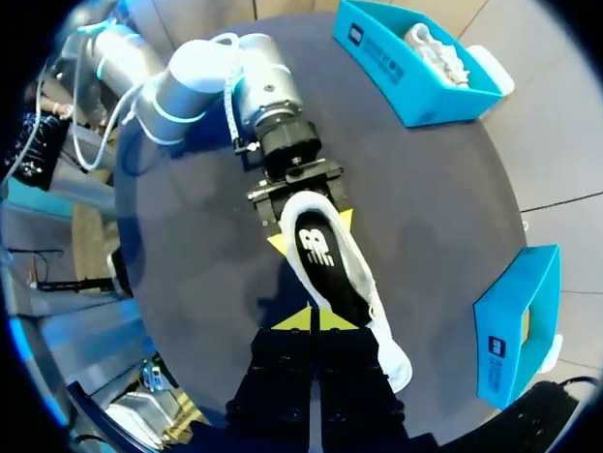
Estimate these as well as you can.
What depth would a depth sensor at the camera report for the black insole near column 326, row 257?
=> roughly 27.1cm
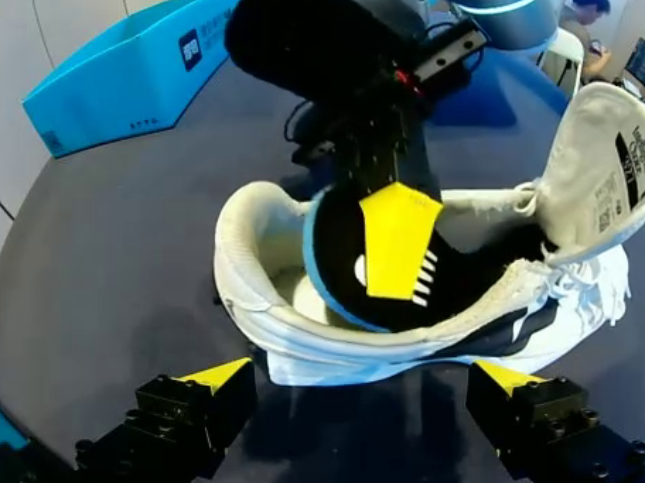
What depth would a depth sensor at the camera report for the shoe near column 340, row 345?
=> roughly 10.6cm
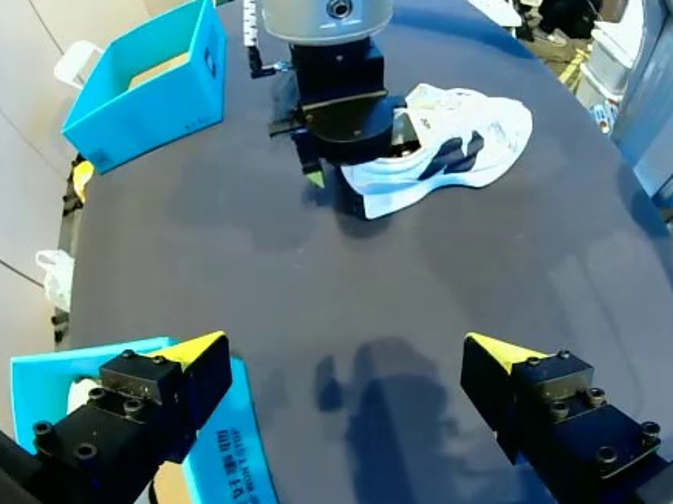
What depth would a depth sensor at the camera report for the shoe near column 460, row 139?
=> roughly 33.7cm
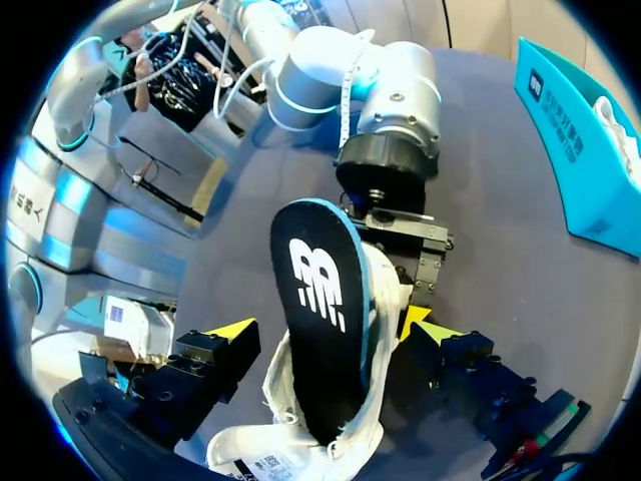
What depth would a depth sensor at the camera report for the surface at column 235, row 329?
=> roughly 9.4cm
